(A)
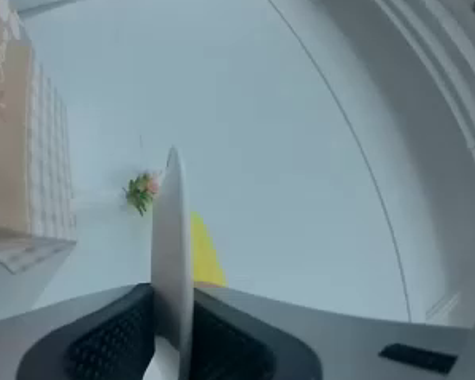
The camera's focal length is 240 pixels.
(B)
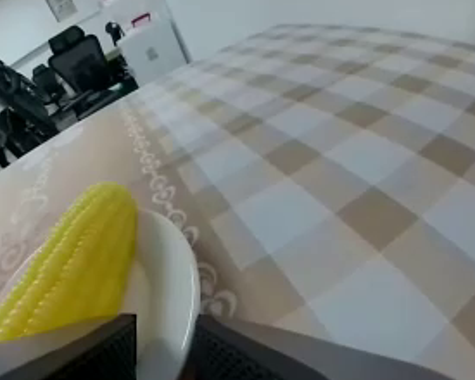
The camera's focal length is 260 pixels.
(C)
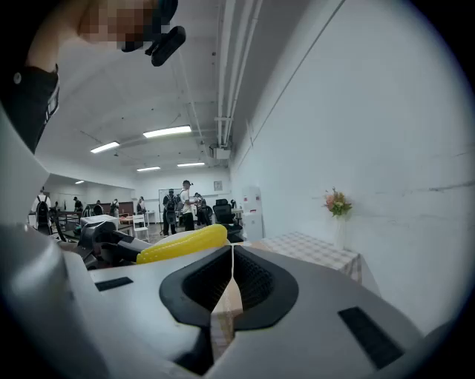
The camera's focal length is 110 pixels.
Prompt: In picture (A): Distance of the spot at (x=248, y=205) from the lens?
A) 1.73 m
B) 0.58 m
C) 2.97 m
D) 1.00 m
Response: D

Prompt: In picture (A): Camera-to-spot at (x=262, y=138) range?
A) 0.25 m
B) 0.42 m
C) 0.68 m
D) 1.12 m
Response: D

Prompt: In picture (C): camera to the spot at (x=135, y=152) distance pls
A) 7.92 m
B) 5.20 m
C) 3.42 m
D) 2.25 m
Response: C

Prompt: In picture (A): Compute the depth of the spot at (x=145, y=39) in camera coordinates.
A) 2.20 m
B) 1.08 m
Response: B

